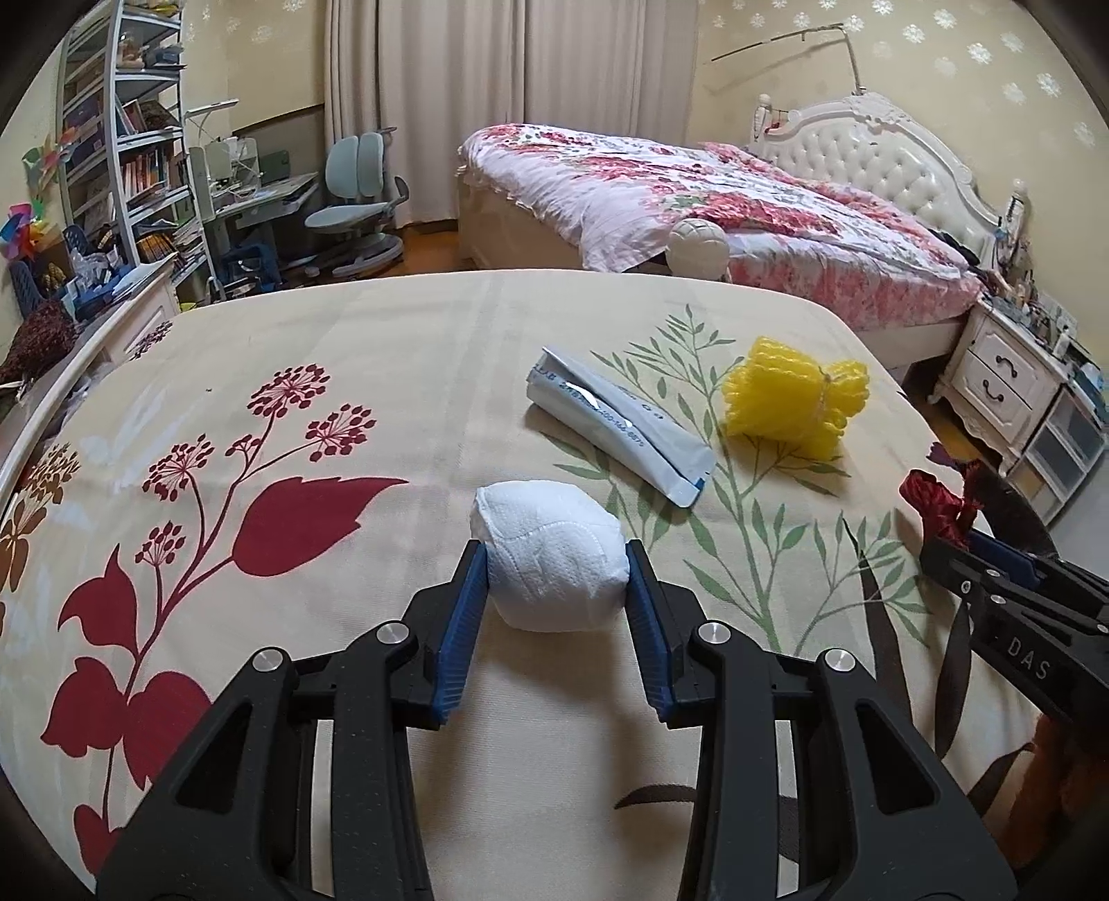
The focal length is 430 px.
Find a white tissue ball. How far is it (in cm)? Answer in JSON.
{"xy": [552, 543], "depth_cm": 10.8}
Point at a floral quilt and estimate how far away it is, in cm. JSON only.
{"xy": [841, 248], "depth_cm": 68.6}
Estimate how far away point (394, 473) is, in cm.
17.8
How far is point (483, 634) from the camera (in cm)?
12.9
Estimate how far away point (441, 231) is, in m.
2.489
